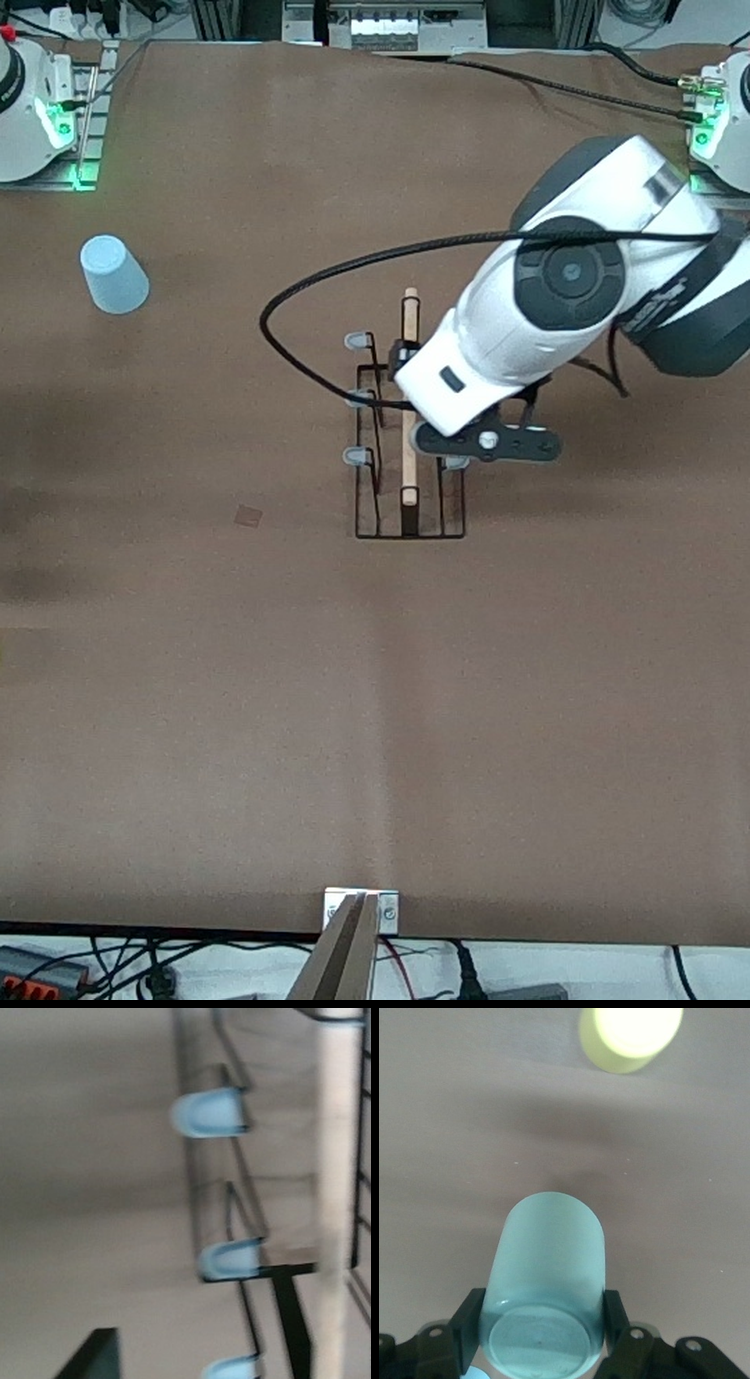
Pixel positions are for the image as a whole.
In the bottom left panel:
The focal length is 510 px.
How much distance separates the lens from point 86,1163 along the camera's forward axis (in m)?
0.39

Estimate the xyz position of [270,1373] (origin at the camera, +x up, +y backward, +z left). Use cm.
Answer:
(-16.6, -47.4, -7.9)

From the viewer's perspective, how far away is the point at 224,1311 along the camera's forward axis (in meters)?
0.45

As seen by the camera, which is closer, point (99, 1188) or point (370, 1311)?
point (99, 1188)

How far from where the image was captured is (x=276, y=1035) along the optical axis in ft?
1.12

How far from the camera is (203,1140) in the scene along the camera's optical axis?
14.76 inches

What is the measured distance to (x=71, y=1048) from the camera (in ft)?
1.15

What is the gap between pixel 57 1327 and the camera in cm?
45.2

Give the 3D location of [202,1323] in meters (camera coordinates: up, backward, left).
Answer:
(-0.112, -0.450, -0.016)

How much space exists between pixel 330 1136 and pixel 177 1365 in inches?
13.00

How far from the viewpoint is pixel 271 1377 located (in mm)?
476

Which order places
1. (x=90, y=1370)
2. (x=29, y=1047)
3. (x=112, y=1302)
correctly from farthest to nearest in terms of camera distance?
(x=112, y=1302)
(x=29, y=1047)
(x=90, y=1370)

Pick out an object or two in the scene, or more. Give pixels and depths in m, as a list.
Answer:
- wooden bar [334,1210]: 0.210 m
- holder [290,1172]: 0.386 m

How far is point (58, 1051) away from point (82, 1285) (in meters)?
0.19

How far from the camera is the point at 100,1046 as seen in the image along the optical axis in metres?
0.35

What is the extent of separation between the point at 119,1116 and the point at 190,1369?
0.24 metres

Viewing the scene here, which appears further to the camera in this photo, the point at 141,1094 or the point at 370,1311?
the point at 370,1311

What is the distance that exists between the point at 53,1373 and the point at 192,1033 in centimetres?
31.4
